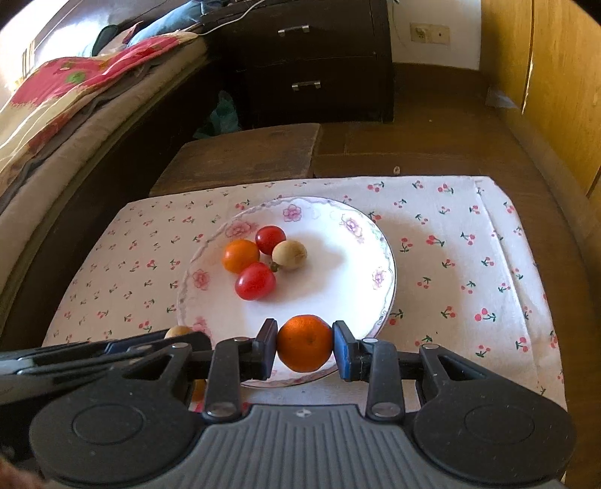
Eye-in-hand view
the surface at 506,107 further from lens than the surface at 186,253
Write 1 for yes and 0 for no.
Answer:
1
Could you work out the distance between the surface at 459,286 and the surface at 385,26?
Answer:
Around 78.8 cm.
Depth estimate for the surface at 178,464, please.
Answer:
Somewhere near 3.7 cm.
Camera-to-surface at 490,421 range?
Answer:
The depth is 4.5 cm.
